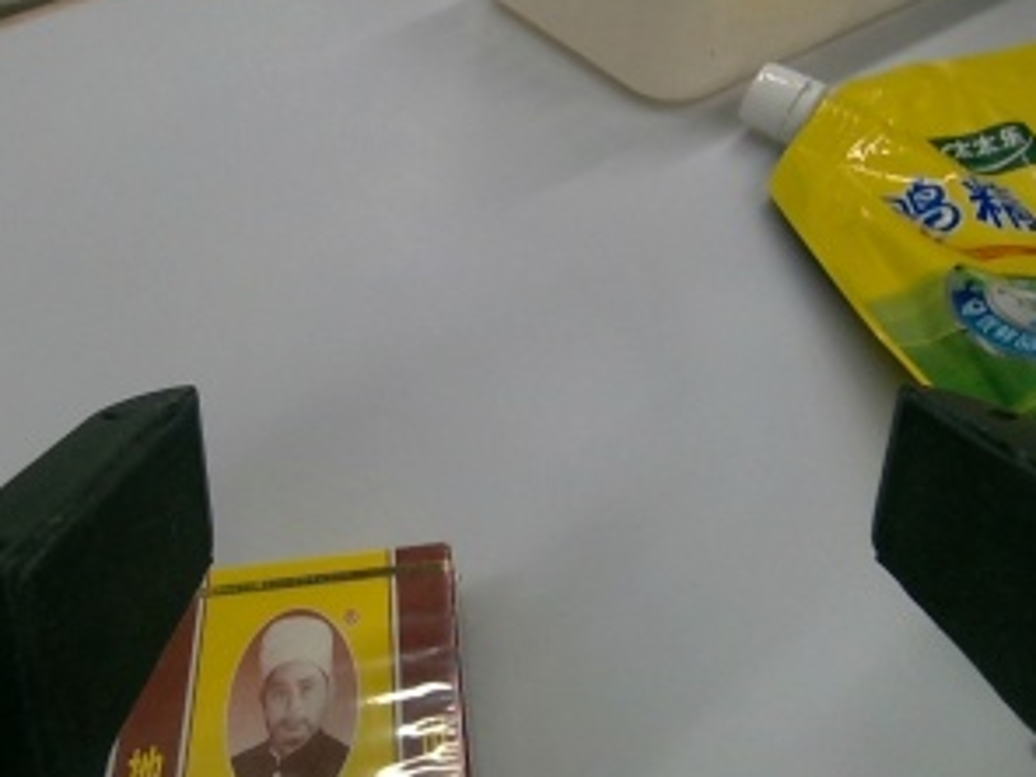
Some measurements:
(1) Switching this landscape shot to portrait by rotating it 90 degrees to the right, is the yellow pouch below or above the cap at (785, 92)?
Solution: below
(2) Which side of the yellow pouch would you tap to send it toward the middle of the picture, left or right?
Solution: right
